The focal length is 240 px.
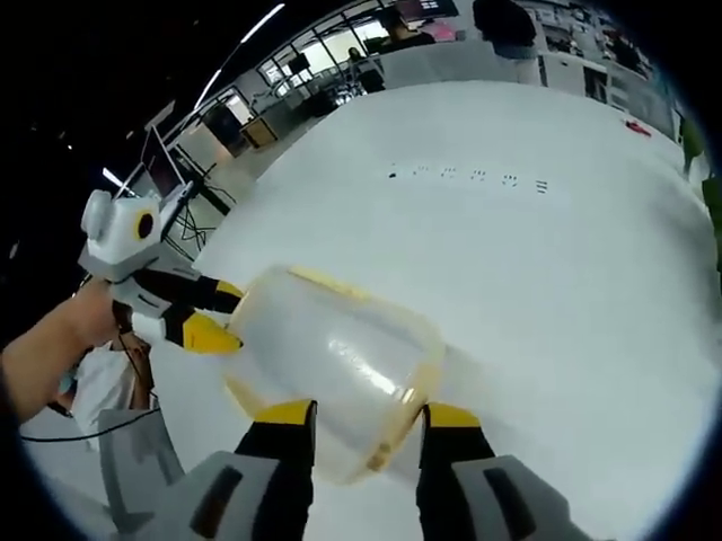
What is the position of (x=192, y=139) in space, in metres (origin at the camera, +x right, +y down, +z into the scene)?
(-4.107, -3.632, 3.785)

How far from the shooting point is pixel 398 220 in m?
0.273

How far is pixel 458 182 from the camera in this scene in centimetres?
26.6

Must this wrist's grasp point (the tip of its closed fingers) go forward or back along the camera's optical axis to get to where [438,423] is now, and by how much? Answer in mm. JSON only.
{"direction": "back", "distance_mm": 47}

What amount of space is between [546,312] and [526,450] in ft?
0.367

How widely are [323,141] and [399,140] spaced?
27.4 centimetres

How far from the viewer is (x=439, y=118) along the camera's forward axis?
38.6cm

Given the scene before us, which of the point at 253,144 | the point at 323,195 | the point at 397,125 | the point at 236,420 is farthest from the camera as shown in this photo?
the point at 253,144

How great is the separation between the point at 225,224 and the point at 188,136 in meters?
6.040

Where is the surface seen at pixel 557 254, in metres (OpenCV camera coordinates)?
(0.187, -0.033, 0.169)

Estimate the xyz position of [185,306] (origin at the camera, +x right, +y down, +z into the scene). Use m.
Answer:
(-0.140, 0.014, 0.150)

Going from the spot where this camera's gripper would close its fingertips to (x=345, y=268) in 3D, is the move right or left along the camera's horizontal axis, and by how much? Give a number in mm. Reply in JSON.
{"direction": "left", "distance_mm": 30}

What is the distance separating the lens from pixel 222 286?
0.687ft

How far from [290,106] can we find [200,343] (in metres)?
5.232

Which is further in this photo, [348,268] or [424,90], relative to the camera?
[424,90]

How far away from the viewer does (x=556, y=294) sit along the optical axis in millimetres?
155

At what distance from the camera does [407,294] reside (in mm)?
220

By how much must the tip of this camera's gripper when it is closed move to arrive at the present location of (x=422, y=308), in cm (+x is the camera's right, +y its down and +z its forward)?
(4.2, -3.8, 7.9)

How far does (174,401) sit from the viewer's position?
0.993 ft

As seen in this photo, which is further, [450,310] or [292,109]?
[292,109]

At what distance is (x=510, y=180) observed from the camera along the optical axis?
0.765 feet

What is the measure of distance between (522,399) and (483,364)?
45mm

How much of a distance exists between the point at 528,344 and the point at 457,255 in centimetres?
10.8

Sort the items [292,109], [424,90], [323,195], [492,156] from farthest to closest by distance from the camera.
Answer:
[292,109], [424,90], [323,195], [492,156]

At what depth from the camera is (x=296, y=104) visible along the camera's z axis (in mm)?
3625

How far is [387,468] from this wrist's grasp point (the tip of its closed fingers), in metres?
0.090

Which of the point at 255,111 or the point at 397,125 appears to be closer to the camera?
the point at 397,125
